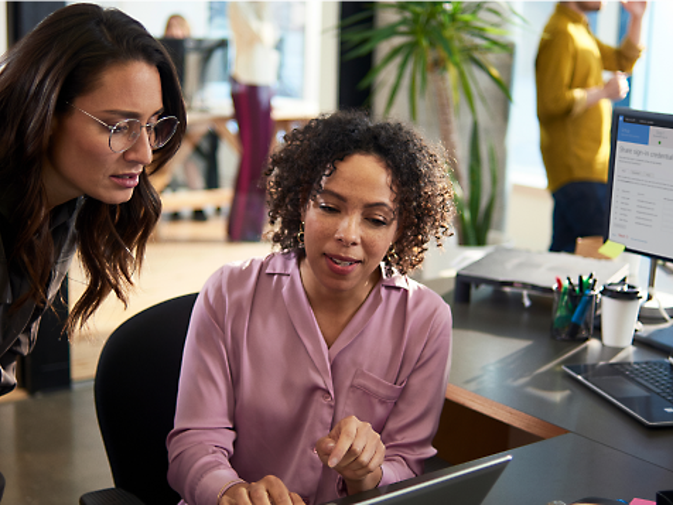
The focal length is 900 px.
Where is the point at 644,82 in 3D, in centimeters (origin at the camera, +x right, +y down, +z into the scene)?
(168, -93, 493)

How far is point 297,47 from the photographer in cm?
384

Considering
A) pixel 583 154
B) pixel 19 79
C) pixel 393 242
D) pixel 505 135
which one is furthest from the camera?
pixel 505 135

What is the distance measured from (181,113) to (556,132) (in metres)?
2.18

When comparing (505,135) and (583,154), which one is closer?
(583,154)

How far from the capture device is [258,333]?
148cm

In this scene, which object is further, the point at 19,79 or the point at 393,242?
the point at 393,242

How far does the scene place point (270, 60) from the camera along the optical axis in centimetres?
372

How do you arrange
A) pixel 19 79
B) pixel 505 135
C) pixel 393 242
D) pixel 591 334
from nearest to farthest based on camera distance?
1. pixel 19 79
2. pixel 393 242
3. pixel 591 334
4. pixel 505 135

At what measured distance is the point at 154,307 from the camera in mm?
1498

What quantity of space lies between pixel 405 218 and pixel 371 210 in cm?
10

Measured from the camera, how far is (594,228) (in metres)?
3.32

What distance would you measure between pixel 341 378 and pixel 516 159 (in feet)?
13.4

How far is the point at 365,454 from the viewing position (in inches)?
47.7

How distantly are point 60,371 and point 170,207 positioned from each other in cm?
88

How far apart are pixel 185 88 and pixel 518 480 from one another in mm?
2599

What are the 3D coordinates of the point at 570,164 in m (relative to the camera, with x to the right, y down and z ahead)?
(0.87, -0.33, 3.34)

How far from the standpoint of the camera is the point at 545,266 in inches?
90.3

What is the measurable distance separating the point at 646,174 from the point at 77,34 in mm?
1363

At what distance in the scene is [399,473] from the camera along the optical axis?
138cm

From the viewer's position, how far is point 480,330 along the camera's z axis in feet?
6.74

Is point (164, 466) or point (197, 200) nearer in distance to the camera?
point (164, 466)

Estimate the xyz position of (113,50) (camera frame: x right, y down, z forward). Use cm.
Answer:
(-32, -29, 130)
